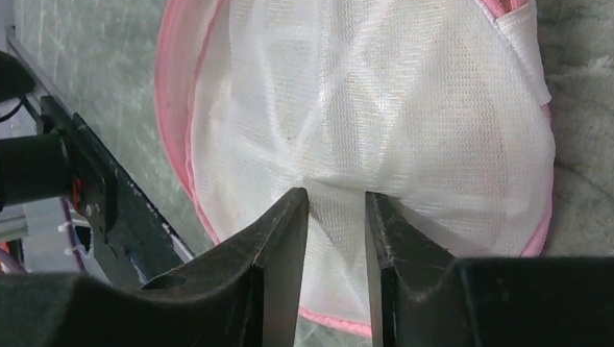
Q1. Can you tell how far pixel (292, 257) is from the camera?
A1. Approximately 118 mm

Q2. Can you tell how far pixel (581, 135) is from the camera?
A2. Approximately 114 mm

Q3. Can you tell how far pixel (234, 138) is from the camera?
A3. Approximately 179 mm

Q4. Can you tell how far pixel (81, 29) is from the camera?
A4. Approximately 413 mm

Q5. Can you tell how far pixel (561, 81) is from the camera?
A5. Approximately 115 mm

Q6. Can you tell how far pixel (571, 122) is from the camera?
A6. Approximately 115 mm

